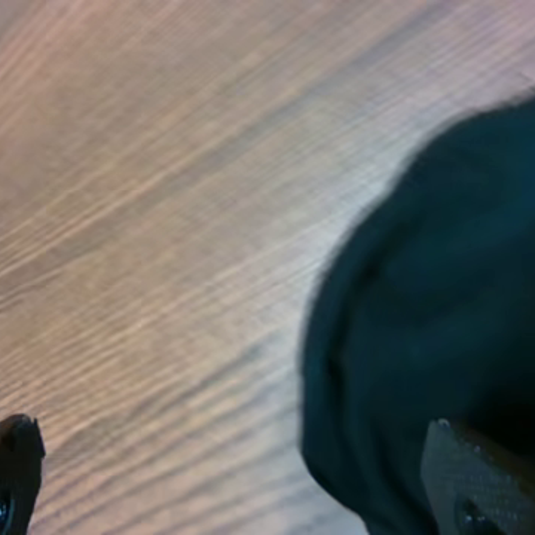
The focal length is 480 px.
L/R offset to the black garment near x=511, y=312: right by 3.6 inches
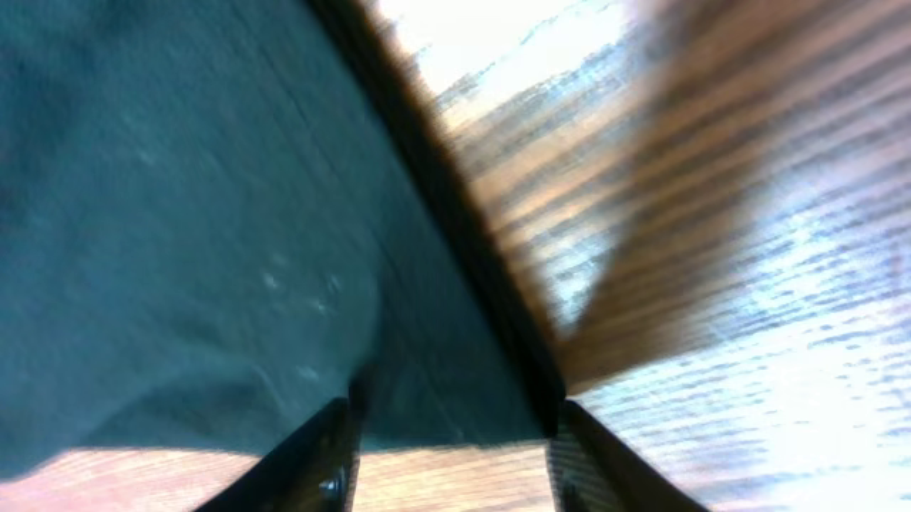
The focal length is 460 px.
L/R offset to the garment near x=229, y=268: left by 2.0 inches
